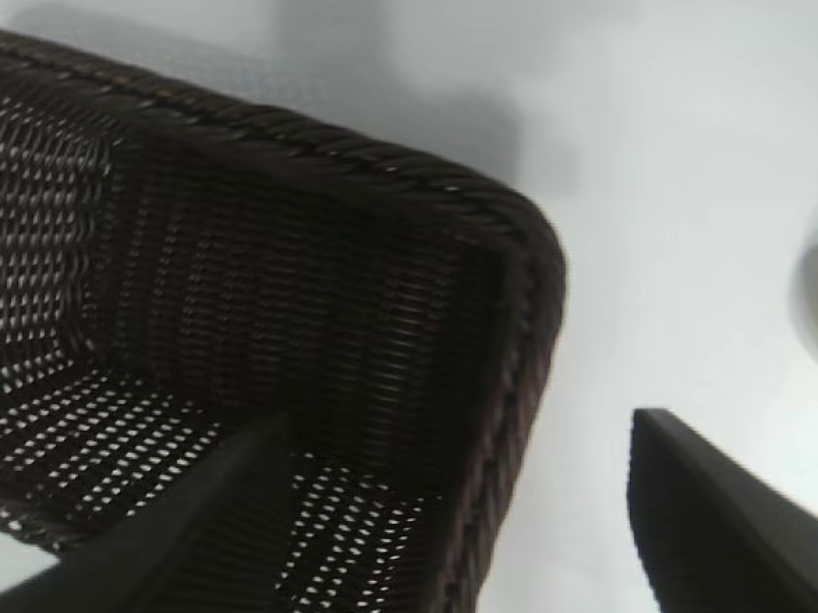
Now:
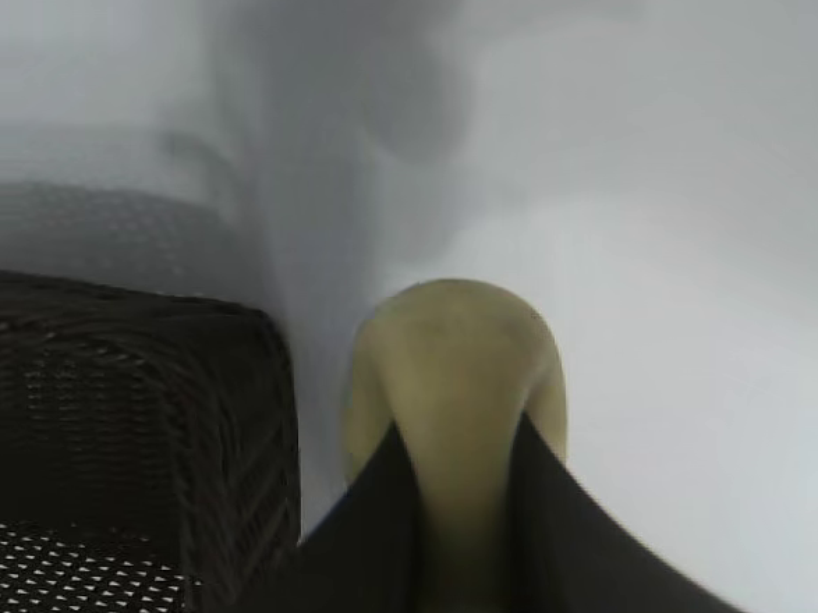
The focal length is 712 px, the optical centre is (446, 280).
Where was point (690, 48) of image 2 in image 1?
out of view
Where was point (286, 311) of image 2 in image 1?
hidden
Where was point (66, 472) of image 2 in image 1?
[243, 360]
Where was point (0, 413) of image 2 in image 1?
[188, 285]
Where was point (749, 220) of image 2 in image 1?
out of view
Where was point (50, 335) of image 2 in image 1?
[410, 184]
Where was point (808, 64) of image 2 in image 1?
out of view
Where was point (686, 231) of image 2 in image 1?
out of view
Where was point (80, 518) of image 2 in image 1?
[243, 410]
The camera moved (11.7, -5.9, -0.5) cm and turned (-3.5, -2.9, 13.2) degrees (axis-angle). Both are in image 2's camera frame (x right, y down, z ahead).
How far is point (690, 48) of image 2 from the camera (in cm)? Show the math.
Same point in image 1: out of view, so can't triangulate
Depth by eye ≈ 25.3 cm
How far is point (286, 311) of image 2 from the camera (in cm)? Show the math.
Same point in image 1: hidden, so can't triangulate
Depth by eye ≈ 31.4 cm
